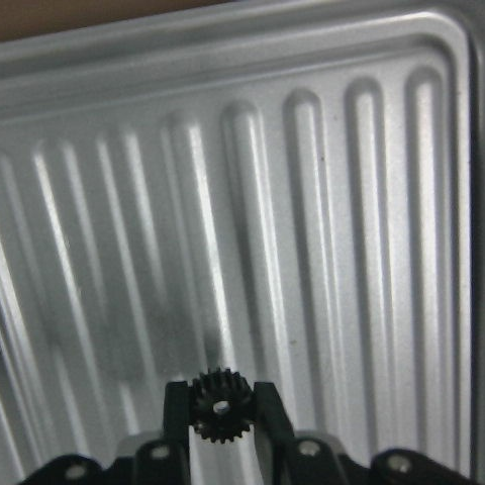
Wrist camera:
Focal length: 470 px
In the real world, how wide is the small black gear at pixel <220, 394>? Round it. Approximately 2 cm.
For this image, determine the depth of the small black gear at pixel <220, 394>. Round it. Approximately 14 cm.
